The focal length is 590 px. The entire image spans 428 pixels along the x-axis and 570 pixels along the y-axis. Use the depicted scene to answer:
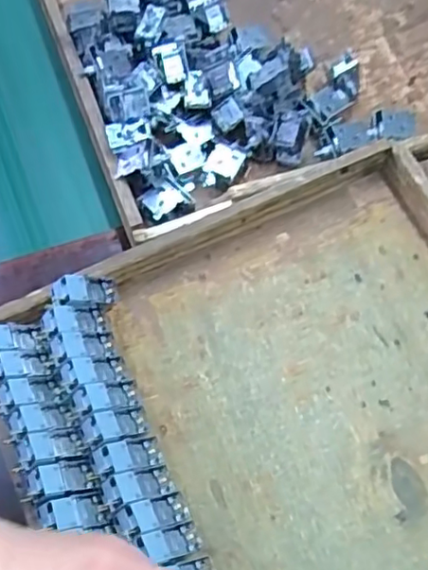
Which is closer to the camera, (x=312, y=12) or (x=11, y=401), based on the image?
(x=11, y=401)

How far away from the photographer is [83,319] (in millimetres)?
462

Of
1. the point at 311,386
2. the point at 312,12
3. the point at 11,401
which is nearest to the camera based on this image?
the point at 11,401

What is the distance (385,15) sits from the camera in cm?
68.6

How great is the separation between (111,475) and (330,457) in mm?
168

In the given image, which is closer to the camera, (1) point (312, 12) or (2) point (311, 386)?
(2) point (311, 386)

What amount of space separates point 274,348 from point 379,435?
10.6cm

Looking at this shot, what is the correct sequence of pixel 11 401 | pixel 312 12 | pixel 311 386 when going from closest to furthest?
pixel 11 401
pixel 311 386
pixel 312 12

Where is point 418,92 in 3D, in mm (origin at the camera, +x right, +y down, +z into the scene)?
(191, -172, 648)

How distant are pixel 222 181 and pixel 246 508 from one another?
0.308m

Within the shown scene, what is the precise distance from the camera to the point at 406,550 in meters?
0.406

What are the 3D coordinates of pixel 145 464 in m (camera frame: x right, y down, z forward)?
(-0.050, 0.133, 0.413)

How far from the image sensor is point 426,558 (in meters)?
0.403

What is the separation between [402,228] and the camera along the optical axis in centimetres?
52.4

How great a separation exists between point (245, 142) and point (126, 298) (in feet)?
0.611

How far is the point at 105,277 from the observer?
0.489m

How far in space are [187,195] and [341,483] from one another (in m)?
0.287

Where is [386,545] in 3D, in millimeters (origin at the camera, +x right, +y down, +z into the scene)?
(126, 190, 409)

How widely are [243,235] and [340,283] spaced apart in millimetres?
91

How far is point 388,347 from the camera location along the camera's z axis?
479 millimetres

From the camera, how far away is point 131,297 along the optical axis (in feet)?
1.676

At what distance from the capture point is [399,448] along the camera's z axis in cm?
44.1
